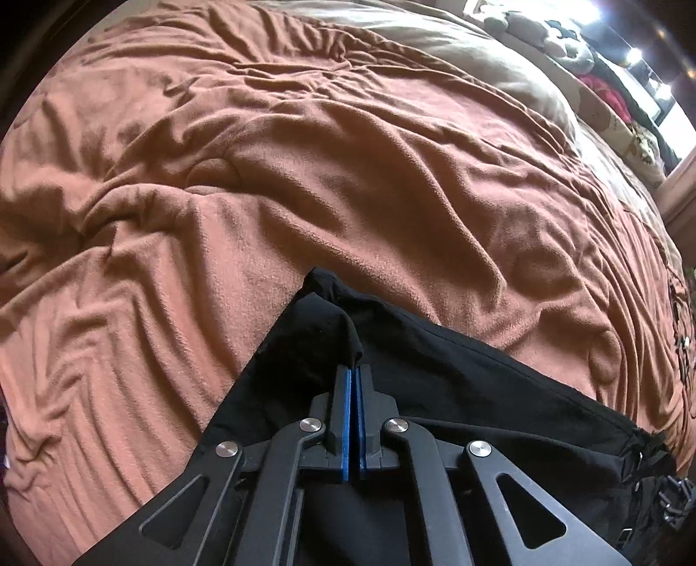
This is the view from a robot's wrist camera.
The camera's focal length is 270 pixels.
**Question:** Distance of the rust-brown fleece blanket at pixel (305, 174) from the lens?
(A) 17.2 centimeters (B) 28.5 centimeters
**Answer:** A

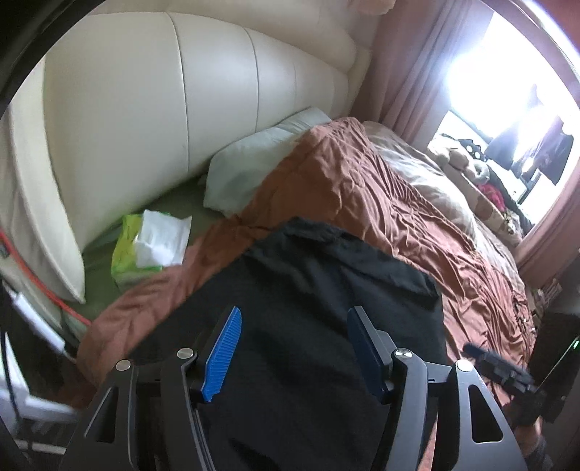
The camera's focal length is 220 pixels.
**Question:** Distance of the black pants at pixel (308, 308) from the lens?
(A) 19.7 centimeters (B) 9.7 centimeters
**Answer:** A

